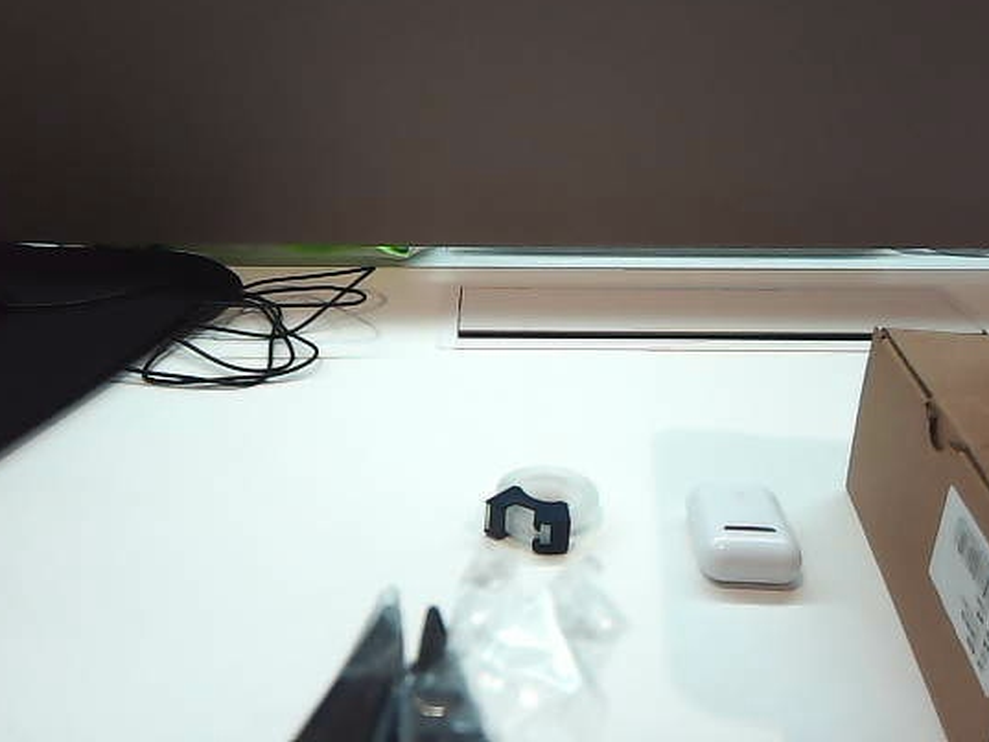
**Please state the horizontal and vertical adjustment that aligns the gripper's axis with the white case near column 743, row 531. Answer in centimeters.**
right: 11.3 and down: 17.9

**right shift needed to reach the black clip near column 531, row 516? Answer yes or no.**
Yes

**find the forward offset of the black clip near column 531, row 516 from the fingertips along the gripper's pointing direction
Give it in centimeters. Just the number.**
22.2

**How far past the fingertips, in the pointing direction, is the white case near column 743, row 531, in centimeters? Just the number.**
20.2

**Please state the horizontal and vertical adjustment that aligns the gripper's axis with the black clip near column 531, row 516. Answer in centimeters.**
right: 2.4 and down: 19.1

